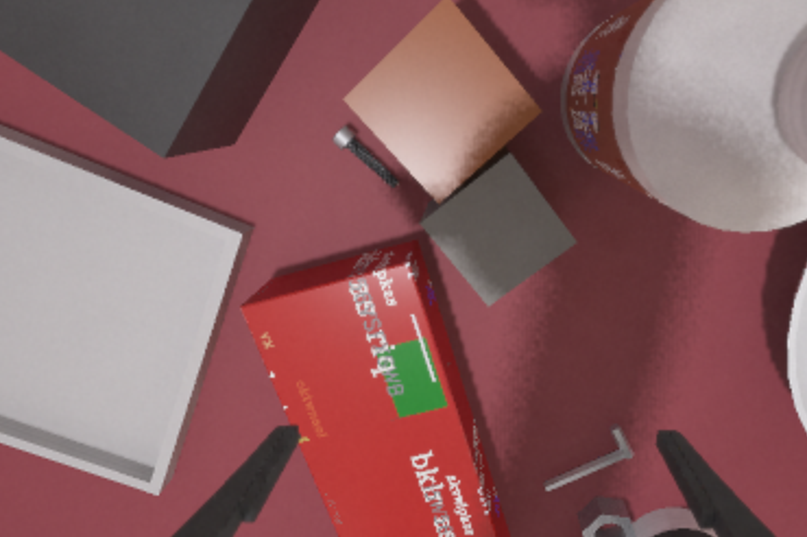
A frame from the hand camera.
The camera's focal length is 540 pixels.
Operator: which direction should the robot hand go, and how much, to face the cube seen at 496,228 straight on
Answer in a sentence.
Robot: Move 0.6 cm to the right and 2.8 cm up to align with the cube seen at 496,228.
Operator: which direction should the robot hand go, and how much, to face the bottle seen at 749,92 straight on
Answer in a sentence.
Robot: Move 5.4 cm to the right and 7.3 cm up to align with the bottle seen at 749,92.
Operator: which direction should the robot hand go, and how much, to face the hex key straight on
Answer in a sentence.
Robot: Move 6.1 cm to the right and 10.4 cm down to align with the hex key.
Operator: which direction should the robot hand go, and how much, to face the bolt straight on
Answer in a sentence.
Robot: Move 5.4 cm to the left and 5.7 cm up to align with the bolt.
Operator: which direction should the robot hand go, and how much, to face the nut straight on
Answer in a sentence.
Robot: Move 6.9 cm to the right and 14.9 cm down to align with the nut.
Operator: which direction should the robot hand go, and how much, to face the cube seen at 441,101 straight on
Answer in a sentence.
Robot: Move 1.3 cm to the left and 7.3 cm up to align with the cube seen at 441,101.
